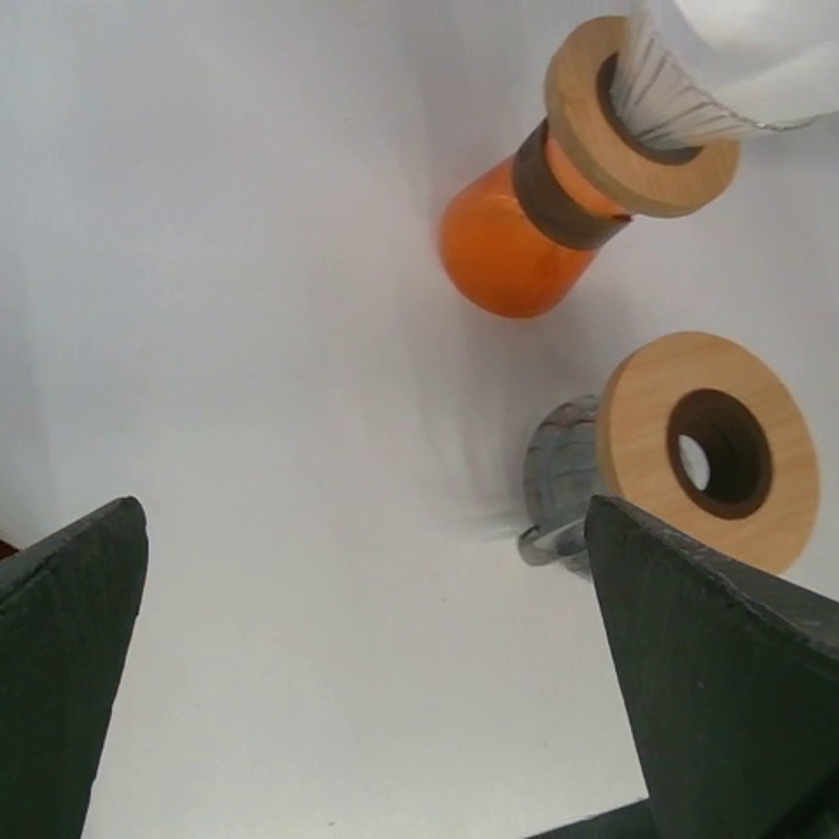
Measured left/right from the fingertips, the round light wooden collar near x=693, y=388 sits 15.0 centimeters to the right.
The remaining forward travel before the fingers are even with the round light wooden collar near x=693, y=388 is 15.2 centimeters.
